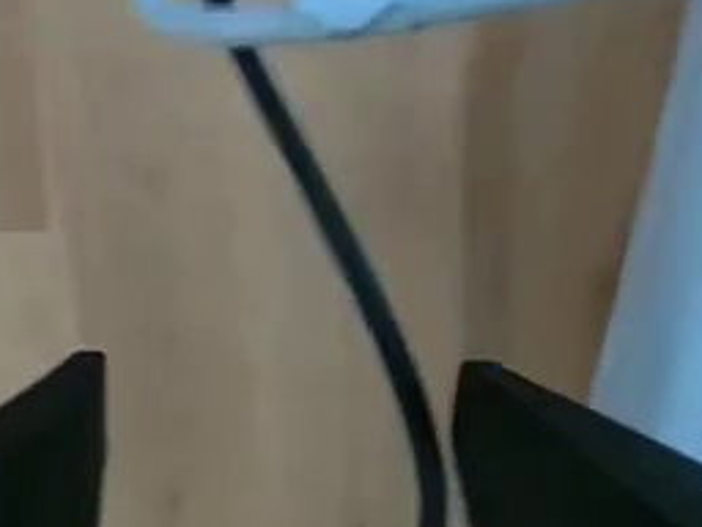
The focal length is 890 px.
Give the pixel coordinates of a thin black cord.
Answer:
(385, 336)

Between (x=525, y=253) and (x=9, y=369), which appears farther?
(x=9, y=369)

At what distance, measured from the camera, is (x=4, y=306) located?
0.642 feet

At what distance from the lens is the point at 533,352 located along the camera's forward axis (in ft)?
0.57

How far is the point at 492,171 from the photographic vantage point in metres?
0.17

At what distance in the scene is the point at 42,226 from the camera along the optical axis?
18.9 centimetres

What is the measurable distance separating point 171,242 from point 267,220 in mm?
22

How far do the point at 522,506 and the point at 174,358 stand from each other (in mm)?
112

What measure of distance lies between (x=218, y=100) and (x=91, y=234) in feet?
0.14

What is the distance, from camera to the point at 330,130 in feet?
0.57

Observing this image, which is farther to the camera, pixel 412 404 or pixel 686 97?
pixel 412 404

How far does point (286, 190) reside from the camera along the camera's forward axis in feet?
0.58

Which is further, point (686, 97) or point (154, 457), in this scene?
point (154, 457)

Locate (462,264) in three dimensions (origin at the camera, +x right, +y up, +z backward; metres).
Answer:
(0.020, 0.000, -0.173)

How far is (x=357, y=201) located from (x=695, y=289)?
0.07 metres

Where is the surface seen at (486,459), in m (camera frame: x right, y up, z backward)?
(0.014, -0.021, -0.100)

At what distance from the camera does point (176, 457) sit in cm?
19.5

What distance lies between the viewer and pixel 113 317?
0.19m
